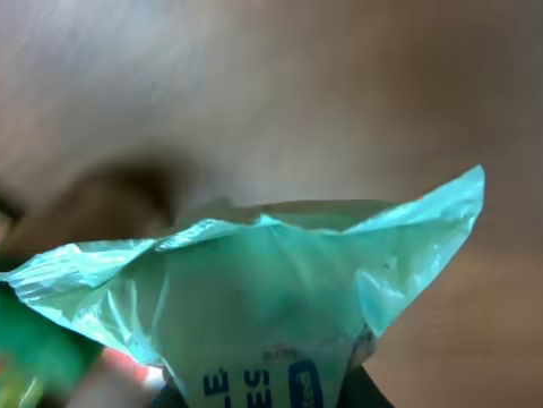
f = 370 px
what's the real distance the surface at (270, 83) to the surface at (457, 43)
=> Approx. 0.064 m.
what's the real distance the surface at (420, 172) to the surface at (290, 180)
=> Approx. 0.053 m.
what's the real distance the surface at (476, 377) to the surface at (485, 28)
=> Approx. 0.100 m.
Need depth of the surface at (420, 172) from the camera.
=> Approx. 0.144 m.
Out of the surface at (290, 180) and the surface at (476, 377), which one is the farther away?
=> The surface at (290, 180).
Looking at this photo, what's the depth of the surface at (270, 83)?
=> Approx. 0.138 m.
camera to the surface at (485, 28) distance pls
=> Approx. 0.111 m.
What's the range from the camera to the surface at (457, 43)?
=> Approx. 0.115 m.
